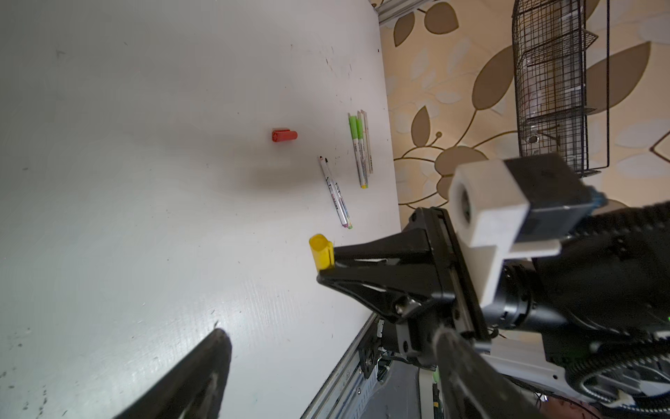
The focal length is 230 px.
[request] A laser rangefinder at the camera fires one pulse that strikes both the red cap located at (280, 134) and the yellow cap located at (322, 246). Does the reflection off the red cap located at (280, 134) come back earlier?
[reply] no
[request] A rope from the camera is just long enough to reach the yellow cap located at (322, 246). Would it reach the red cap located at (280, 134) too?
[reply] no
